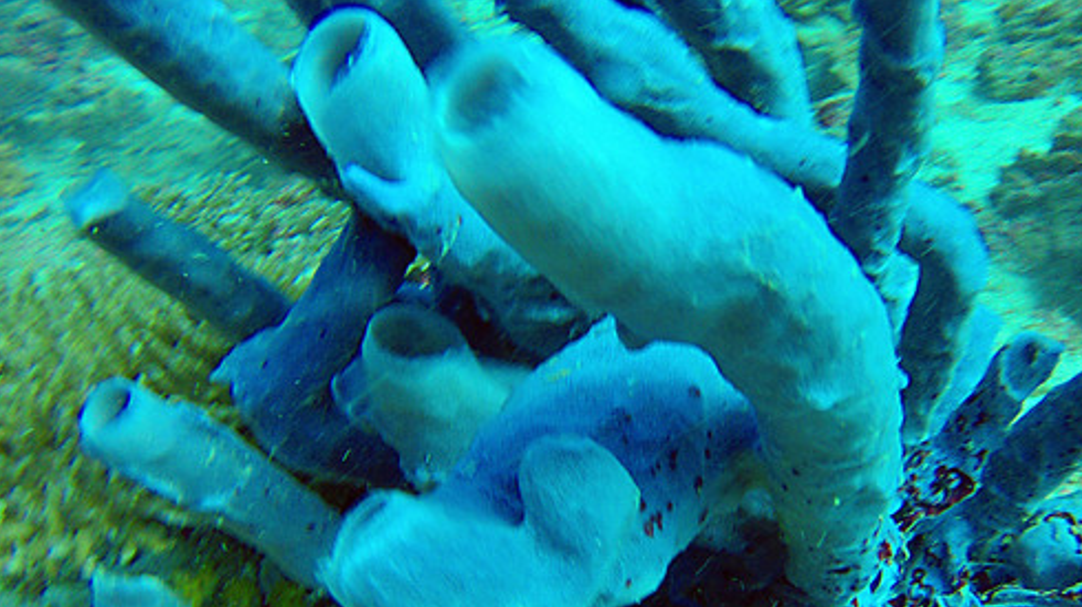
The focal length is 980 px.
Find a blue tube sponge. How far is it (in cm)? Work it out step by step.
Position in the image: (698, 285)
Edges: (473, 47), (893, 506)
Span in pixels = √((893 − 473)² + (506 − 47)²) = 622 px
True span ≈ 22.1 cm
Depth = focal length × true span ÷ span in pixels = 980 × 22.1 ÷ 622 = 34.8 cm
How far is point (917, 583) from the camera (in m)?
0.66
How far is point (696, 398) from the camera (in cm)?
48.9
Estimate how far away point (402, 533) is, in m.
0.43
